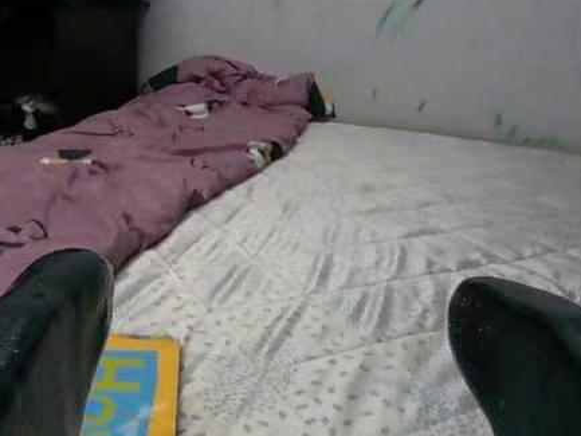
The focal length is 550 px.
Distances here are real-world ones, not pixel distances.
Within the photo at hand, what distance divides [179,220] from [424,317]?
33.7 cm

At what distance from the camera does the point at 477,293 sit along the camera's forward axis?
96 millimetres

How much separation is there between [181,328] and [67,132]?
72.3 centimetres

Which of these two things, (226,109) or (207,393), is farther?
(226,109)

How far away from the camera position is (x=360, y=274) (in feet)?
1.998

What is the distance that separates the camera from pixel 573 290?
62.2 centimetres

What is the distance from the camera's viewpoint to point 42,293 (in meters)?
0.075

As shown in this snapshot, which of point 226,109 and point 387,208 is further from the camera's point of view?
point 226,109

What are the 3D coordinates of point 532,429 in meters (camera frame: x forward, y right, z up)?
(0.078, 0.034, -0.030)

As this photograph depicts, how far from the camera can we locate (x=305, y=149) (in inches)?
46.25

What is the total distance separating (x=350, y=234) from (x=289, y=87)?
80.1 cm

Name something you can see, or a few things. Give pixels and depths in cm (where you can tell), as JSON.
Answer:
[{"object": "blanket", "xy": [19, 215]}, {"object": "board book", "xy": [106, 433], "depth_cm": 33.3}, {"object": "scribbled white wall", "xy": [421, 26]}]

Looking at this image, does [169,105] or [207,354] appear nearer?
[207,354]

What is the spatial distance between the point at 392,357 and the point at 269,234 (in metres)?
0.285

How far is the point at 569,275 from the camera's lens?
0.659m

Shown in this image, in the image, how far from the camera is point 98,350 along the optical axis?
9.4 centimetres

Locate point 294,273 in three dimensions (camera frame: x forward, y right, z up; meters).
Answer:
(0.599, 0.004, -0.061)

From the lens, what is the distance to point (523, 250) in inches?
28.60
